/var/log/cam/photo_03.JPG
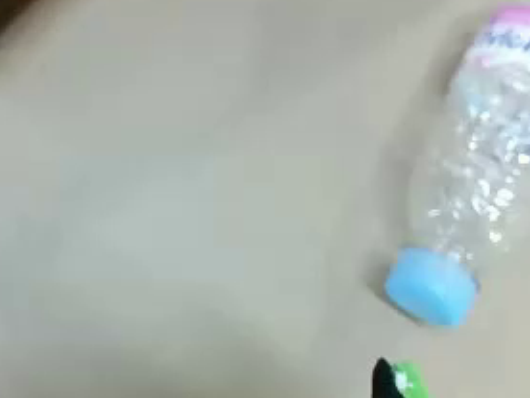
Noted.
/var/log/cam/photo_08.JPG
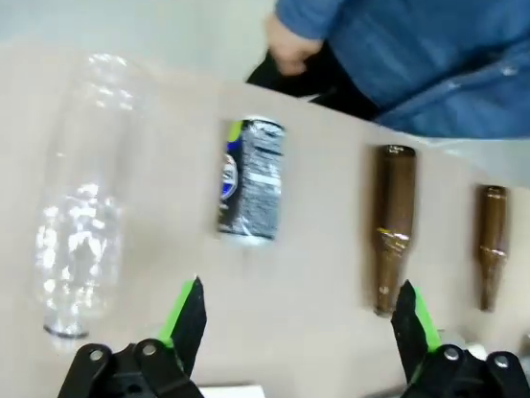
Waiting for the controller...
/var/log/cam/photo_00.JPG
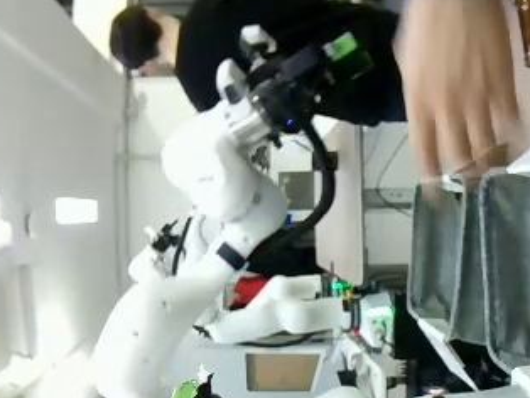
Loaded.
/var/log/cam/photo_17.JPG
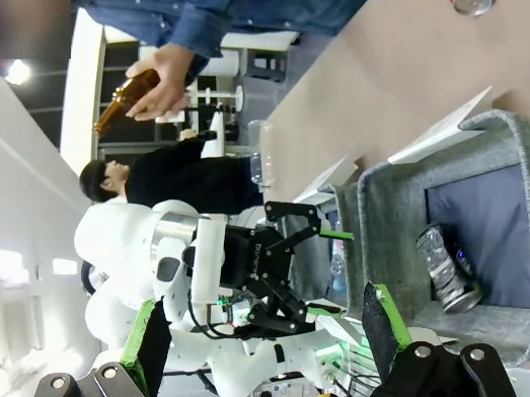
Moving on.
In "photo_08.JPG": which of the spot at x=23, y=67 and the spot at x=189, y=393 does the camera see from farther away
the spot at x=23, y=67
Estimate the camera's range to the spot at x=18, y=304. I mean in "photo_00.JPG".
about 317.7 cm
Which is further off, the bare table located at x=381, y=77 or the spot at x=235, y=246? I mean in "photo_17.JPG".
the bare table located at x=381, y=77
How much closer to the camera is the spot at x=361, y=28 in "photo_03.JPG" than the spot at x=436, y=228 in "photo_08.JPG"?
13.8 cm
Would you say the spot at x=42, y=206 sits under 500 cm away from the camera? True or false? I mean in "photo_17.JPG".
true
